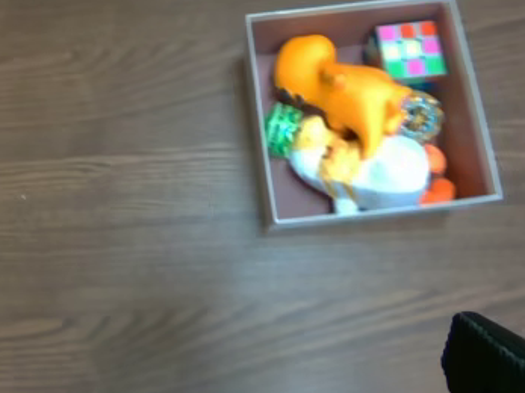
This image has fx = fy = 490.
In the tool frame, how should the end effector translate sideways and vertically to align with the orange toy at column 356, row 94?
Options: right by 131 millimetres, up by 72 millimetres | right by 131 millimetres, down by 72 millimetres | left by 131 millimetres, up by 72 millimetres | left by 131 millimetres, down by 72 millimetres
right by 131 millimetres, down by 72 millimetres
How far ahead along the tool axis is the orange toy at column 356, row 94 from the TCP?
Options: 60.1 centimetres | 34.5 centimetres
34.5 centimetres
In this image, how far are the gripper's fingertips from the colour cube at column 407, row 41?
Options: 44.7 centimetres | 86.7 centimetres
44.7 centimetres
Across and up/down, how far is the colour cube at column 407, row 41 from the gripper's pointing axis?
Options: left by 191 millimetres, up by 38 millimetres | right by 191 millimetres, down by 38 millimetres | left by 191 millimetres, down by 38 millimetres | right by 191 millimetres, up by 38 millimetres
right by 191 millimetres, down by 38 millimetres
